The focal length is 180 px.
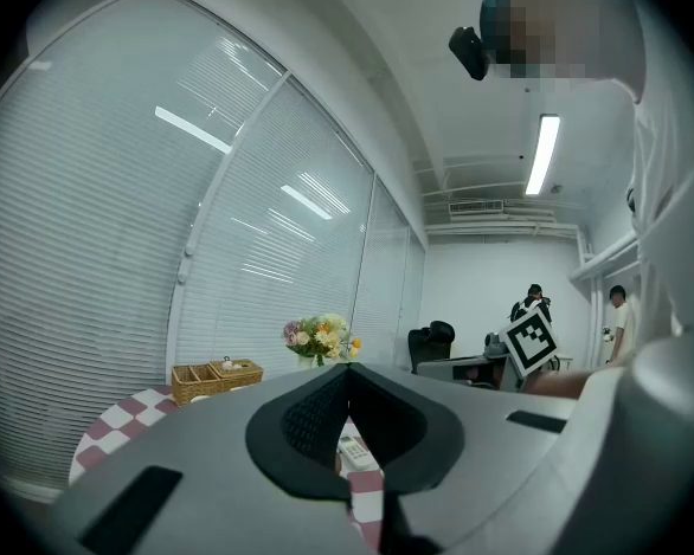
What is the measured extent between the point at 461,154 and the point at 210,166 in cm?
296.2

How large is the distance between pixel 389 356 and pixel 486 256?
2.618 meters

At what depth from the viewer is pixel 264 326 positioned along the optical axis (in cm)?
75.3

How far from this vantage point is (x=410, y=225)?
7.868 feet

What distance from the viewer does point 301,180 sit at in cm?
88.3

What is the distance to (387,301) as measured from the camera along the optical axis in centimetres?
185.2

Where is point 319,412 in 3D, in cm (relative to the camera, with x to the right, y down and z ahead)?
(-1.4, 6.6, 7.4)

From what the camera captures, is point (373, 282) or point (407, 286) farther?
point (407, 286)

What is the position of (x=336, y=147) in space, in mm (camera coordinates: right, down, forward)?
(-71, -919, 1101)

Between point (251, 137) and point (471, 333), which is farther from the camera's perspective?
point (471, 333)

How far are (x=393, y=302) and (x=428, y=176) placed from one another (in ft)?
7.416

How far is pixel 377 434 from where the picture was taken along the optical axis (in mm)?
75

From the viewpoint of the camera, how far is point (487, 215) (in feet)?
8.026

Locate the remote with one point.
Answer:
(354, 455)

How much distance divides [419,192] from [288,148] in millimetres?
2744

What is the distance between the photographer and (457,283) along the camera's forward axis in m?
2.971

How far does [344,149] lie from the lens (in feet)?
3.812

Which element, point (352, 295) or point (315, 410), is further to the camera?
point (352, 295)
